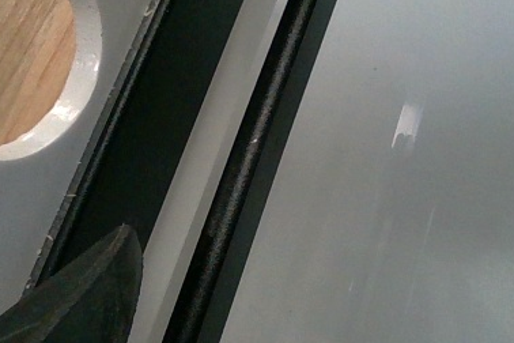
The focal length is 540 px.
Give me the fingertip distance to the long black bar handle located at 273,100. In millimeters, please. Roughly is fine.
The gap is 34 mm.
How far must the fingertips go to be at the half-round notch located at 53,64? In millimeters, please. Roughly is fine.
132 mm.
